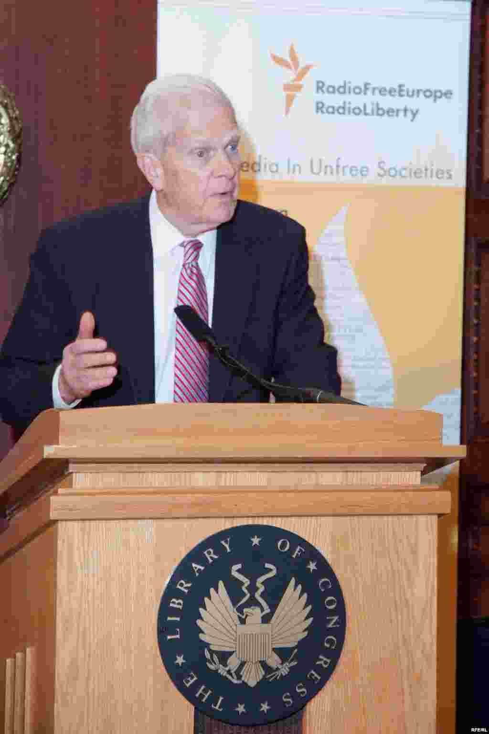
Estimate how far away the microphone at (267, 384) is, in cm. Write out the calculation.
Edges: (178, 305), (353, 405)
Actual size across the view ≈ 35.9 cm
Size in the image = √((353 − 178)² + (405 − 305)²) = 202 px
Focal length ≈ 1880 px
Depth = focal length × actual size / size in the image = 1880 × 35.9 / 202 = 334.1 cm
